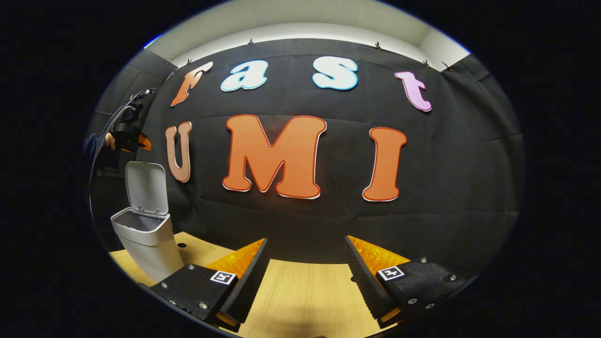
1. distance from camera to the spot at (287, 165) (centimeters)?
The depth is 48.4cm.
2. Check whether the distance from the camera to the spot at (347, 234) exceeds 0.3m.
yes
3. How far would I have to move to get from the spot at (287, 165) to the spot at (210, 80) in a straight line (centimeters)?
Straight line: 65.9cm.
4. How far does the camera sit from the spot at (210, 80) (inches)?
Its depth is about 20.4in.
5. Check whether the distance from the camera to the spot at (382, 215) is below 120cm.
yes
